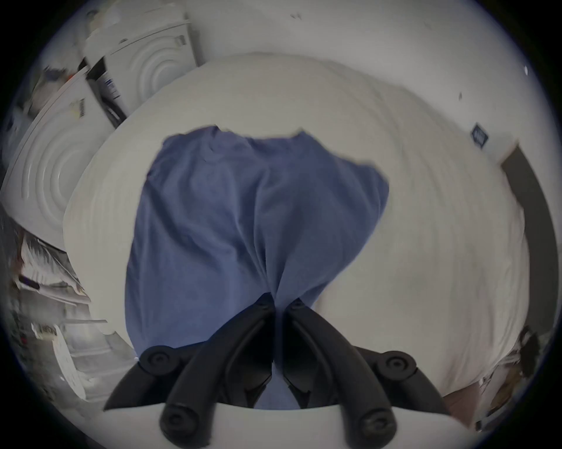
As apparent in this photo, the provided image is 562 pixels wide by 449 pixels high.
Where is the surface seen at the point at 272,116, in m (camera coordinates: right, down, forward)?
(-0.017, -0.199, 0.263)

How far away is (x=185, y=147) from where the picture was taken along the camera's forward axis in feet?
0.736

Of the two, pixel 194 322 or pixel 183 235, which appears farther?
pixel 183 235

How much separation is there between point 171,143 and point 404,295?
424 mm

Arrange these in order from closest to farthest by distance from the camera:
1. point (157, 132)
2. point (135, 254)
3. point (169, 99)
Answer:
point (135, 254) < point (157, 132) < point (169, 99)

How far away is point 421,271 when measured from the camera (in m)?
0.169

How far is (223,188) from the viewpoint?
196mm

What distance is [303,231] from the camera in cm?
17.9

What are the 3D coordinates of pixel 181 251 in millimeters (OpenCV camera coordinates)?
(-123, 33, 180)

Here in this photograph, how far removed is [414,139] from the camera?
0.272 m

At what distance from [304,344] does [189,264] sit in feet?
0.537

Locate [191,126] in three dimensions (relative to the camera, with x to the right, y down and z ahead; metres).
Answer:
(-0.177, -0.194, 0.259)

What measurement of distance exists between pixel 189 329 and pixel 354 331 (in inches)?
7.58

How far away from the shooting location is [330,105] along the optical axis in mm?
288

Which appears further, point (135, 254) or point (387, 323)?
point (135, 254)

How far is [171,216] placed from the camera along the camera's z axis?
0.192 meters

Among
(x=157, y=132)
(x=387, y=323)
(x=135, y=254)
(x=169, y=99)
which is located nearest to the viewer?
(x=387, y=323)

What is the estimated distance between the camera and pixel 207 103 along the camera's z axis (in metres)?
0.291

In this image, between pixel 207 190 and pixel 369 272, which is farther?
pixel 207 190

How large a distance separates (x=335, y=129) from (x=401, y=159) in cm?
13.7

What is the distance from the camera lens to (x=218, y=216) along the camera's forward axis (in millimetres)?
188

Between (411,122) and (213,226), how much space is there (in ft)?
1.797

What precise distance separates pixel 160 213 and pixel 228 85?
15.45 inches
